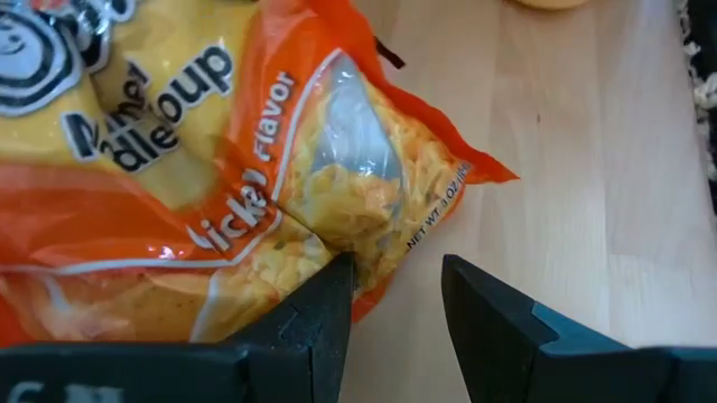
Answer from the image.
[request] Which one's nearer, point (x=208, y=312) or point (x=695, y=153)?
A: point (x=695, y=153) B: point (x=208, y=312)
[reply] B
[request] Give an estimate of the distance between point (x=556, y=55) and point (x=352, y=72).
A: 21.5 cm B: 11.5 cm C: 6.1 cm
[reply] B
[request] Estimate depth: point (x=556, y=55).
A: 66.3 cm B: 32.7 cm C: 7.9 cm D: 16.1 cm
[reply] D
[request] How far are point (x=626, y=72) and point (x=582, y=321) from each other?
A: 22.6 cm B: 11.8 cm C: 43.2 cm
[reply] B
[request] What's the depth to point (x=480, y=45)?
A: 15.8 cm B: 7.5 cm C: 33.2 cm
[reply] A
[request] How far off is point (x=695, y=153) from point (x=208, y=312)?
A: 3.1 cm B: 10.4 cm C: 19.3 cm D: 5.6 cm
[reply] C
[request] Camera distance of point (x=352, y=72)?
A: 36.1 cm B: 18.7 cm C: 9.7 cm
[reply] C
